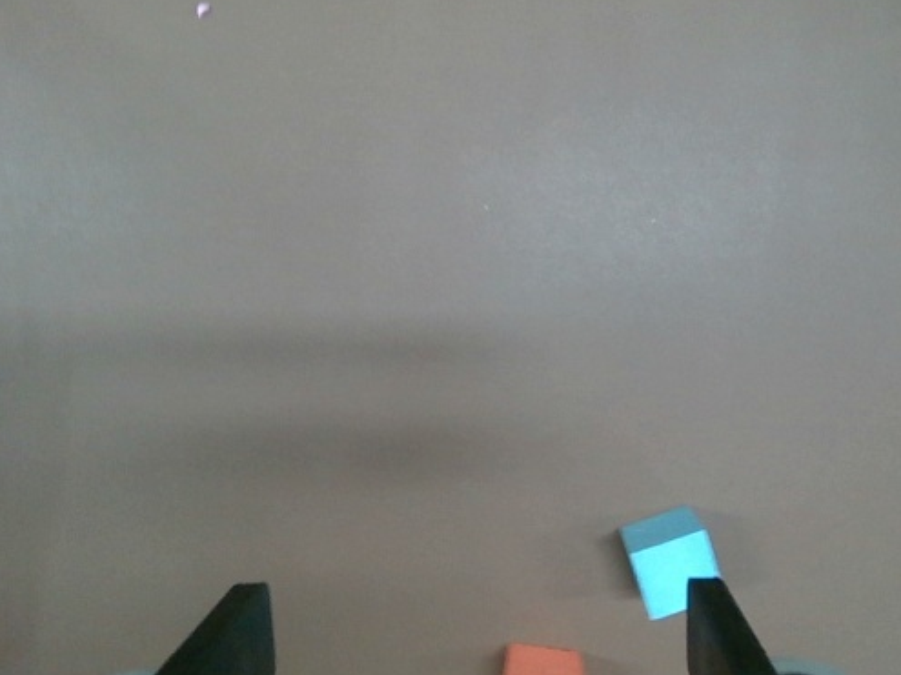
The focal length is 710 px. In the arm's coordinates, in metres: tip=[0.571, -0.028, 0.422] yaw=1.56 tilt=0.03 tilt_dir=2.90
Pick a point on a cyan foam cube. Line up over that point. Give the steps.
Cyan foam cube: at (667, 546)
Going straight down, the gripper lands at: (507, 357)
Gap right in the picture ≈ 0.123 m
Gap up in the picture ≈ -0.145 m
Picture right, in the arm's axes = (cos(yaw), sin(yaw)) = (cos(1.56), sin(1.56)) = (0.011, 1.000)
Picture up, in the arm's axes = (-sin(yaw), cos(yaw)) = (-1.000, 0.011)
Move = gap right × picture right + gap up × picture up = 0.123 × (0.011, 1.000) + (-0.145) × (-1.000, 0.011) = (0.146, 0.121) m
Goal = tip + move = (0.571, -0.028) + (0.146, 0.121) = (0.717, 0.093) m
Length of the move = √(0.146² + 0.121²) = 0.190 m
Lined up to begin with (within 0.02 m)? 0.190 ≥ 0.02, so no
